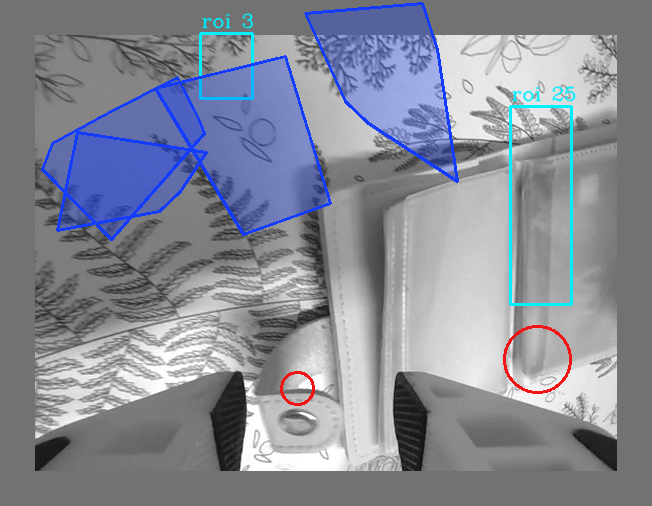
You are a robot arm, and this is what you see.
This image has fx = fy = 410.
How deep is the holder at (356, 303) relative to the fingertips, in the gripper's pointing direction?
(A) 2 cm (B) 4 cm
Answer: (B) 4 cm
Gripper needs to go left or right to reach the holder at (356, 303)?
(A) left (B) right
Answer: (B) right
